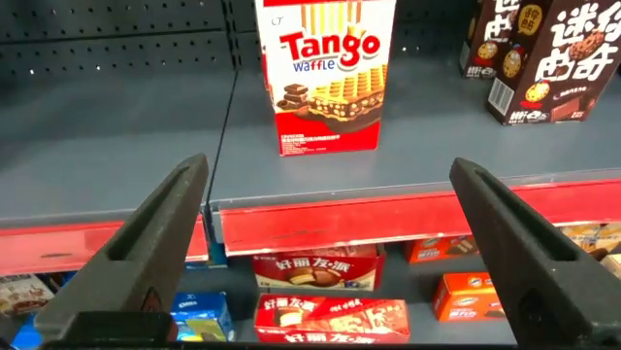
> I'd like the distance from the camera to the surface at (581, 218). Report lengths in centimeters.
27.5 centimeters
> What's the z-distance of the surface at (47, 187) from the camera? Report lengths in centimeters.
29.0 centimeters
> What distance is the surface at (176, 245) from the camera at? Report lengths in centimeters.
9.2 centimeters
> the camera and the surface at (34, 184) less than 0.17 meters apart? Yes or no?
No
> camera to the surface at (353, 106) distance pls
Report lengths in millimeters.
291 millimeters
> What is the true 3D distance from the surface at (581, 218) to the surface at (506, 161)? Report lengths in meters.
0.077 meters
